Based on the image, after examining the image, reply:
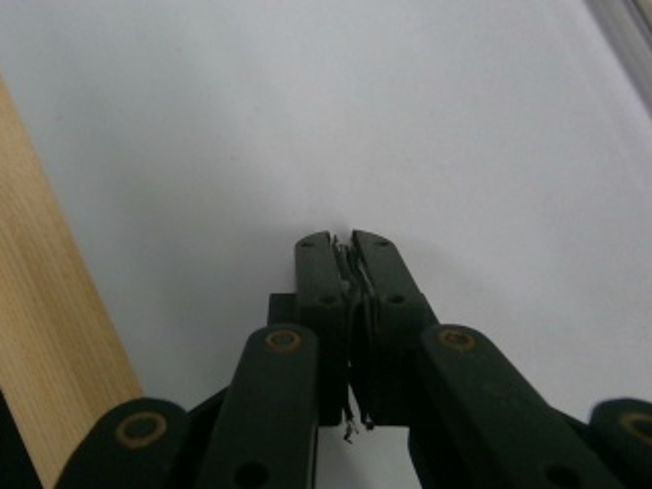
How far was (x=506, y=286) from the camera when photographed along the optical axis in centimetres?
11.4

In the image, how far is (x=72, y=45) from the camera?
118 millimetres

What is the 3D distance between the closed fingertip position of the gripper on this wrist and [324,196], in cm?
1.9

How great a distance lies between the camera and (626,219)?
113mm

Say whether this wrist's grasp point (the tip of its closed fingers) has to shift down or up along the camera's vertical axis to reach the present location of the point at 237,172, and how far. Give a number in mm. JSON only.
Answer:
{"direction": "up", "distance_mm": 26}

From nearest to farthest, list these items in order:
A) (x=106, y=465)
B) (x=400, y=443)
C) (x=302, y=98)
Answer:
1. (x=106, y=465)
2. (x=400, y=443)
3. (x=302, y=98)

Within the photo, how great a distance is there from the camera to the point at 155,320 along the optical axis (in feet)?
0.383

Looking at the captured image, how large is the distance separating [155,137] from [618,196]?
12.0 centimetres

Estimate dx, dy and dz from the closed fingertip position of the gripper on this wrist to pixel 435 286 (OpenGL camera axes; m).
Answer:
(0.025, -0.004, -0.002)

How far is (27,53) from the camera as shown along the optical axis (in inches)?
4.67

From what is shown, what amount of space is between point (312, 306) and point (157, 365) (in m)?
0.063

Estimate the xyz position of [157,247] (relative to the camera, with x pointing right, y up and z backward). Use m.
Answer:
(-0.045, -0.001, -0.117)

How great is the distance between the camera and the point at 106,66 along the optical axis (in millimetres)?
118

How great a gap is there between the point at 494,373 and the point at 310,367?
2.6 cm

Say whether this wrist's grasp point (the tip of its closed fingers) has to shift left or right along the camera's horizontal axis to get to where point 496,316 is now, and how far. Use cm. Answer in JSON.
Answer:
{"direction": "right", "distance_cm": 4.0}

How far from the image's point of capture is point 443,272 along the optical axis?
0.114m

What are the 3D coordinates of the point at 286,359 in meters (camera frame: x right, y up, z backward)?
(-0.006, -0.017, -0.066)

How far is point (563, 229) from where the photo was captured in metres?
0.114

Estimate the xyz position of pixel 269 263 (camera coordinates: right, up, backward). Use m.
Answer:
(-0.015, -0.005, -0.116)

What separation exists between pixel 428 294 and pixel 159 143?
82mm

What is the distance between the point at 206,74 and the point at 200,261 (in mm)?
50

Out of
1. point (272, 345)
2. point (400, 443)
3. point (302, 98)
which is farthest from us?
point (302, 98)

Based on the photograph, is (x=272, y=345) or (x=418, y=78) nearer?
(x=272, y=345)

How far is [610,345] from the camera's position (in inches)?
4.43

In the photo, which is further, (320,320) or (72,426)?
(72,426)

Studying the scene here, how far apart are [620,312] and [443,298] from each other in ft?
0.141

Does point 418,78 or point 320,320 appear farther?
point 418,78
